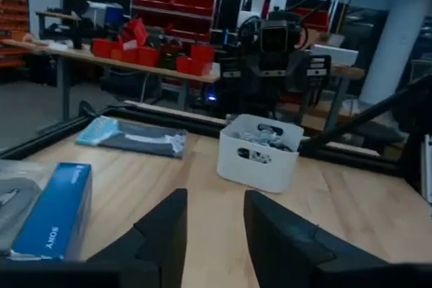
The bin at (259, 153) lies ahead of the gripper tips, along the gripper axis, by 38 cm.
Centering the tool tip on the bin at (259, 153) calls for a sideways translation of 10 cm right.
